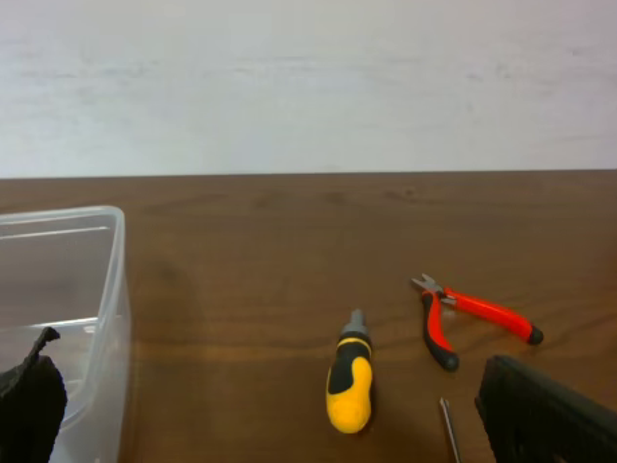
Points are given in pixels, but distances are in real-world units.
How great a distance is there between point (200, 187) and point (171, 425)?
35.6 cm

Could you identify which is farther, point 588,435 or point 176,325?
point 176,325

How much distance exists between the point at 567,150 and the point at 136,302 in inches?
23.68

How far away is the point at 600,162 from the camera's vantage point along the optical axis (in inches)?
25.73

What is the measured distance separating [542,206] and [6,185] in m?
0.695

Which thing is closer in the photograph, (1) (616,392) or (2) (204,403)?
(2) (204,403)

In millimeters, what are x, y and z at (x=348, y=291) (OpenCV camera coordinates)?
(35, 54, 396)

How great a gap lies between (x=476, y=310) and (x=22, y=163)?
0.586m

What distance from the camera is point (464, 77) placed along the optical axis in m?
0.570

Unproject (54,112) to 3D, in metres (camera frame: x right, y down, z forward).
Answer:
(-0.327, -0.153, 0.531)

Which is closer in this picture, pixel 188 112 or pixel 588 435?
pixel 588 435

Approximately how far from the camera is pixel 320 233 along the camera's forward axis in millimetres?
481

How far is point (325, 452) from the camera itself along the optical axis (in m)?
0.261

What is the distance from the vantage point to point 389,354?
13.06 inches

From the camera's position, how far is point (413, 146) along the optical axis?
2.007ft

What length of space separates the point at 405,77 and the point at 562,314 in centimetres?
33.0

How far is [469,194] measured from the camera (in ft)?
1.892

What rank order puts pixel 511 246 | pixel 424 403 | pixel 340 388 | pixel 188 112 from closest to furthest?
pixel 340 388 < pixel 424 403 < pixel 511 246 < pixel 188 112

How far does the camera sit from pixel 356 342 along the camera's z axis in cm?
30.9

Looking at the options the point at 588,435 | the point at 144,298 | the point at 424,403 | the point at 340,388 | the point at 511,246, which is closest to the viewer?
the point at 588,435

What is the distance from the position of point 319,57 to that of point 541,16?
26.5 centimetres

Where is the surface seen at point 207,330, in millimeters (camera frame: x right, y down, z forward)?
(-81, 80, 345)

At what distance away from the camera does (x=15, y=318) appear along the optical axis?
1.071ft
